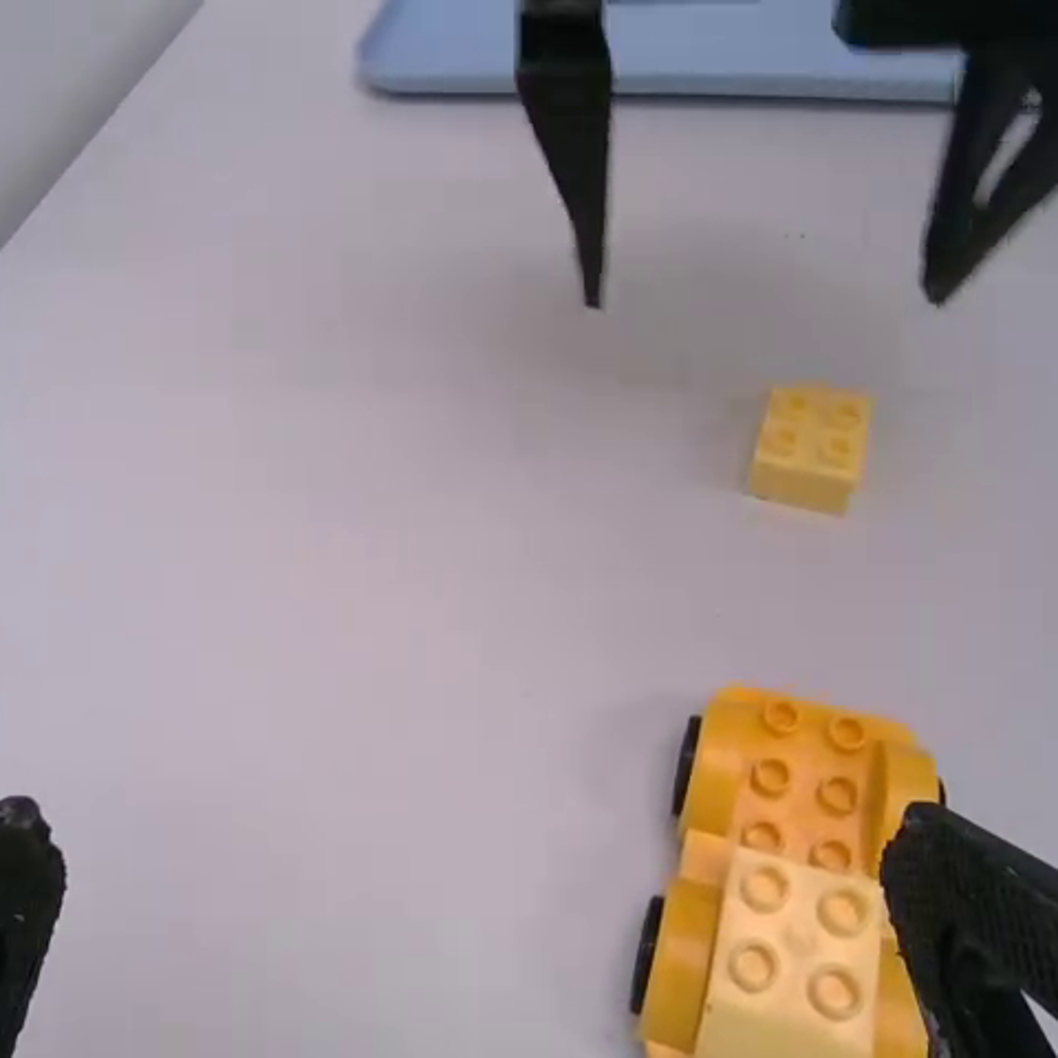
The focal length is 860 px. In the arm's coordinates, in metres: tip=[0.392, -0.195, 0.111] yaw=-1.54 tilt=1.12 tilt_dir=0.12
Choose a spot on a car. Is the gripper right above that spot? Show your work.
Car: pixel (838, 781)
Going straight down, the gripper lands at: (576, 1033)
Gap right in the image ≈ 0.070 m
Gap up in the image ≈ 0.050 m
Image right, in the arm's axes = (cos(yaw), sin(yaw)) = (cos(-1.54), sin(-1.54)) = (0.031, -1.000)
Image up, in the arm's axes = (-sin(yaw), cos(yaw)) = (1.000, 0.031)
Move = gap right × image right + gap up × image up = 0.070 × (0.031, -1.000) + 0.050 × (1.000, 0.031) = (0.052, -0.068) m
Target = tip + move = (0.392, -0.195) + (0.052, -0.068) = (0.444, -0.263) m
Distance to move = √(0.052² + (-0.068)²) = 0.086 m
Lined up (within 0.02 m)? 0.086 ≥ 0.02, so no
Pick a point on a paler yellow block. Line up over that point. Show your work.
Paler yellow block: pixel (794, 955)
Going straight down, the gripper lands at: (576, 1033)
Gap right in the image ≈ 0.048 m
Gap up in the image ≈ 0.009 m
Image right, in the arm's axes = (cos(yaw), sin(yaw)) = (cos(-1.54), sin(-1.54)) = (0.031, -1.000)
Image up, in the arm's axes = (-sin(yaw), cos(yaw)) = (1.000, 0.031)
Move = gap right × image right + gap up × image up = 0.048 × (0.031, -1.000) + 0.009 × (1.000, 0.031) = (0.010, -0.048) m
Target = tip + move = (0.392, -0.195) + (0.010, -0.048) = (0.402, -0.243) m
Distance to move = √(0.010² + (-0.048)²) = 0.049 m
Already lined up (within 0.02 m)? 0.049 ≥ 0.02, so no
